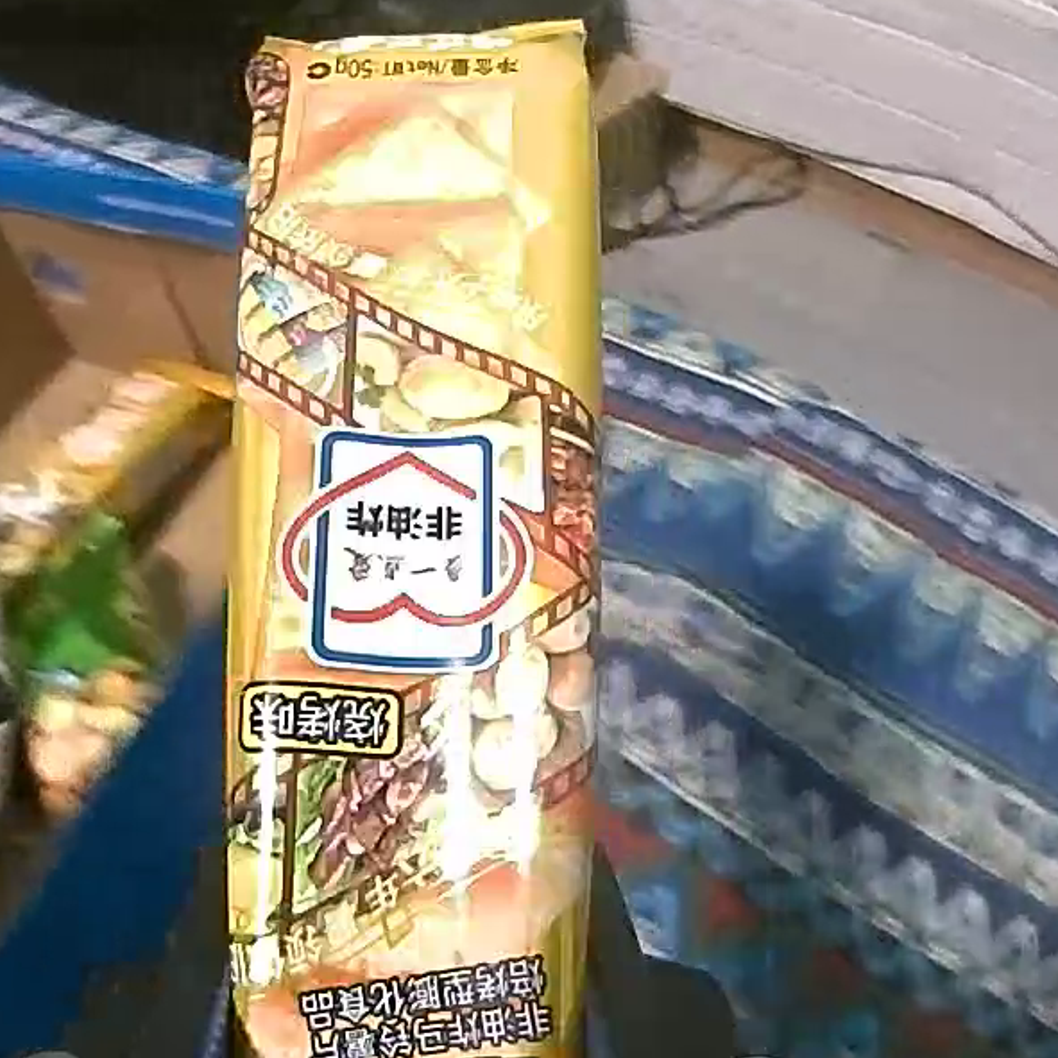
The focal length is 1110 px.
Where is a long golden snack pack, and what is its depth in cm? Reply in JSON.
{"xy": [416, 416], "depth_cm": 10.5}
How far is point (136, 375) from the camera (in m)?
0.40
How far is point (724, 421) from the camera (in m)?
0.35
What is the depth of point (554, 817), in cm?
9.4
